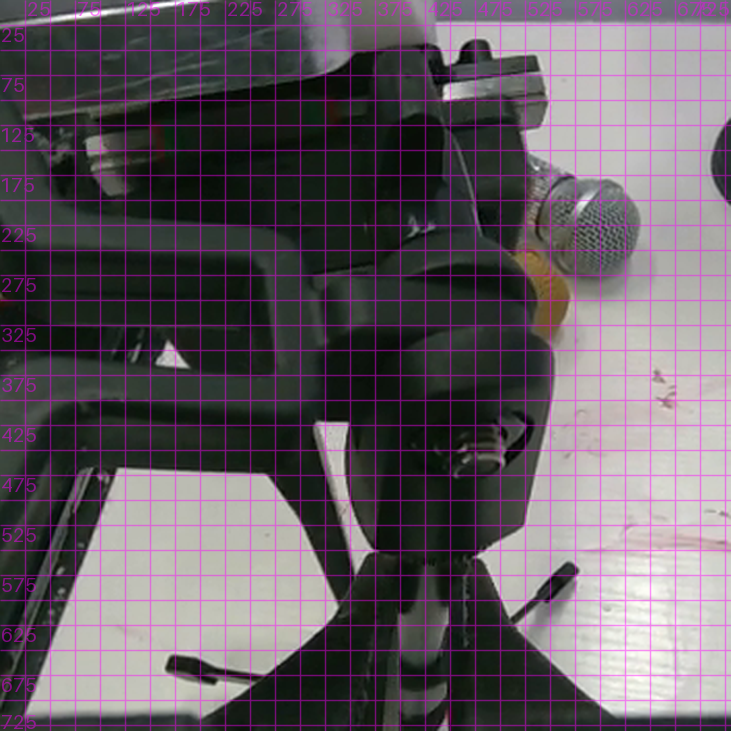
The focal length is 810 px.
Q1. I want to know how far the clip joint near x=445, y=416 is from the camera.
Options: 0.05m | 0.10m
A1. 0.10m

